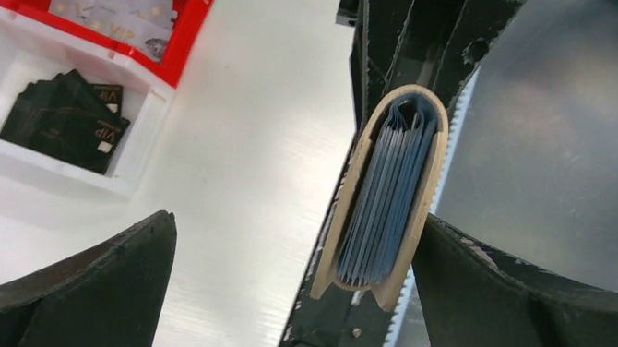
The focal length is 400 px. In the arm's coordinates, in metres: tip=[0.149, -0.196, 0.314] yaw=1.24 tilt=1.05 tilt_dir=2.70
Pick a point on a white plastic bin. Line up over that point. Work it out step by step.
White plastic bin: pixel (10, 51)
Where the gripper would land: (238, 224)
Gap right in the picture ≈ -0.237 m
Gap up in the picture ≈ 0.175 m
Picture right, in the arm's axes = (cos(yaw), sin(yaw)) = (cos(1.24), sin(1.24)) = (0.325, 0.946)
Picture up, in the arm's axes = (-sin(yaw), cos(yaw)) = (-0.946, 0.325)
Move = gap right · picture right + gap up · picture up = -0.237 · (0.325, 0.946) + 0.175 · (-0.946, 0.325) = (-0.243, -0.167) m
Target = tip + move = (0.149, -0.196) + (-0.243, -0.167) = (-0.094, -0.363) m
Length of the move = √((-0.243)² + (-0.167)²) = 0.295 m
Lined up already (within 0.02 m)? 0.295 ≥ 0.02, so no
